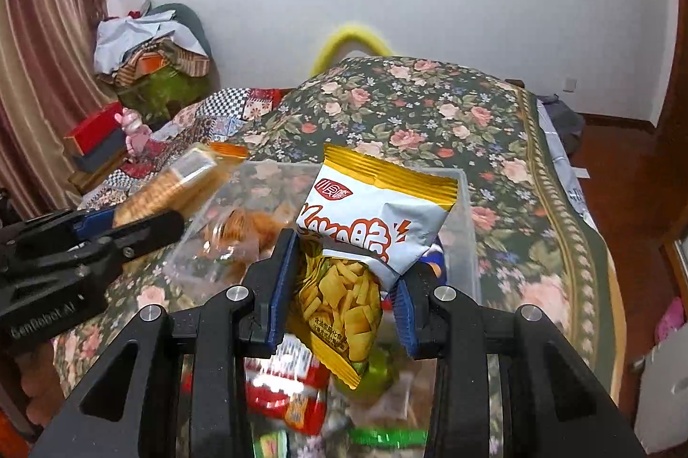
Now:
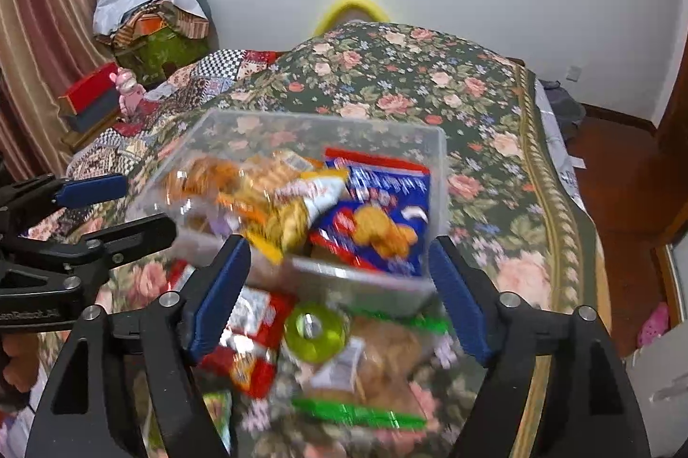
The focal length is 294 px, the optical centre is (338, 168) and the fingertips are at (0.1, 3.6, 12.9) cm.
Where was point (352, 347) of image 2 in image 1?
[402, 380]
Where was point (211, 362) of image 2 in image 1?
[266, 407]
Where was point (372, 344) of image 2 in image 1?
[422, 375]
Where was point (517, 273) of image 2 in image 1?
[539, 296]
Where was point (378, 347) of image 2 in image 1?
[427, 377]
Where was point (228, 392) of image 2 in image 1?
[283, 432]
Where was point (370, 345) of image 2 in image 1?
[420, 377]
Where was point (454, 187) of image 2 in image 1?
[473, 220]
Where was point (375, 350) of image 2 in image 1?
[425, 381]
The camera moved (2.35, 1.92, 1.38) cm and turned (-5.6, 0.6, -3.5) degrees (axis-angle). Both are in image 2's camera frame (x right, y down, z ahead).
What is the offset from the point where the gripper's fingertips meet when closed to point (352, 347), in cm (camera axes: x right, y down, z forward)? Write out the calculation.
Same point in image 1: (402, 380)
Lens distortion: too large to triangulate
Depth ≈ 14.5 cm
Right of the camera ≈ 0.8 cm
Down from the camera ≈ 10.2 cm
From the fingertips = (right, down, depth) - fingertips = (0.8, 10.2, 14.5) - (0.1, 3.6, 12.9) = (0.7, 6.6, 1.6) cm
Is that point where the fingertips would close? no
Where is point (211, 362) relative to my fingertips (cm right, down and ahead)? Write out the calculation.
Same point in image 1: (266, 407)
Lens distortion: too large to triangulate
Depth ≈ 16.6 cm
Right of the camera ≈ -9.3 cm
Down from the camera ≈ 14.3 cm
From the fingertips = (right, down, depth) - fingertips = (-9.3, 14.3, 16.6) - (0.1, 3.6, 12.9) = (-9.4, 10.7, 3.7) cm
Is that point where the fingertips would close? no
